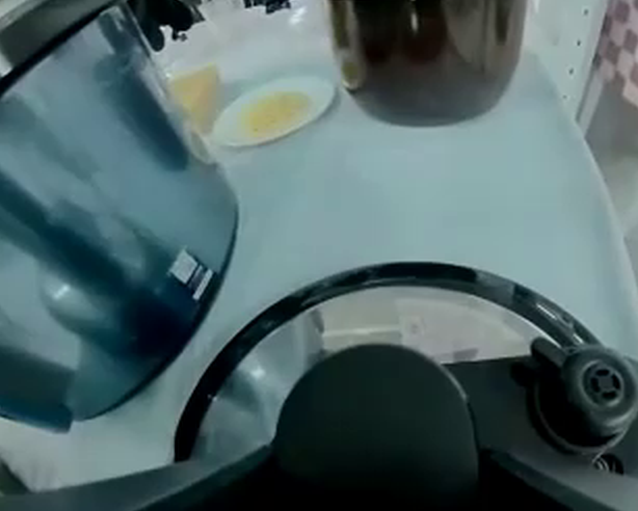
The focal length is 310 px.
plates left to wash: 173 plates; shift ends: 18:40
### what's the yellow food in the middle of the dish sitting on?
it's on a white plate.

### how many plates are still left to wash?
173 plates

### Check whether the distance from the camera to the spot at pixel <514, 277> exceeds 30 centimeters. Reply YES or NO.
NO

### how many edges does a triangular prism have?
nine edges

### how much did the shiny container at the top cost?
i can't tell its price from a photo.

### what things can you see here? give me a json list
["pale table", "bluish see-through container", "white plate", "yellow food", "dark shiny pot", "clear round piece with a black rim", "black knob"]

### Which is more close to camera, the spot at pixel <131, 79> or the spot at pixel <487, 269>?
spot at pixel <131, 79>

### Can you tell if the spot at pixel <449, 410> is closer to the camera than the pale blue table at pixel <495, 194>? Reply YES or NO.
YES

